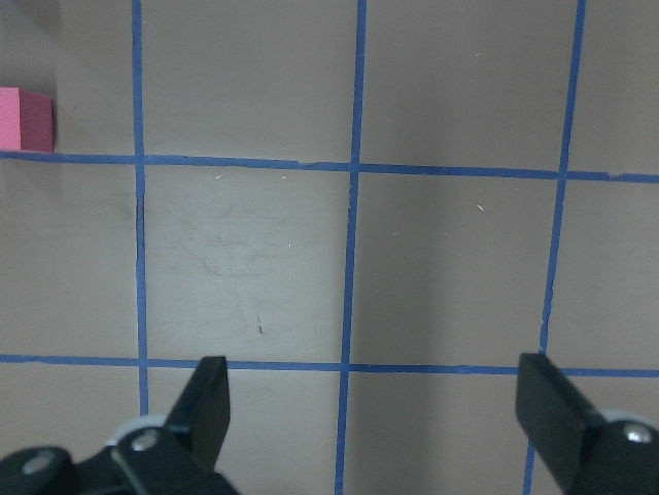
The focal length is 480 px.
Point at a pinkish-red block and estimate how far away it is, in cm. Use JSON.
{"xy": [25, 120], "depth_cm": 48.0}
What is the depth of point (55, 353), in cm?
56.7
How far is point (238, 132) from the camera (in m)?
0.536
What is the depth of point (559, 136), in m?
0.547
